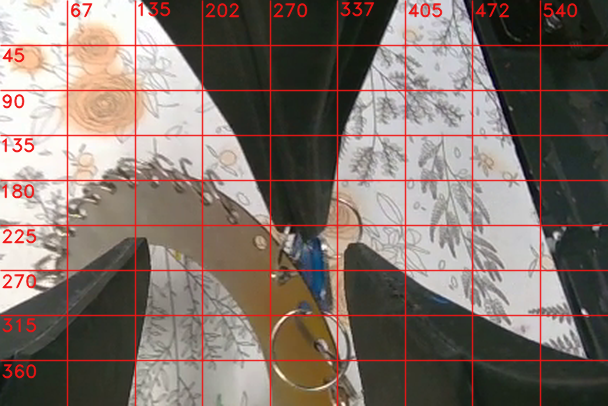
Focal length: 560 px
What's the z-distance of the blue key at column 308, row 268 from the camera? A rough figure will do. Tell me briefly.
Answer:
It's roughly 6 in from the lens.
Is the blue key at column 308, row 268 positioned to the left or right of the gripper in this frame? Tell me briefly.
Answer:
Right!
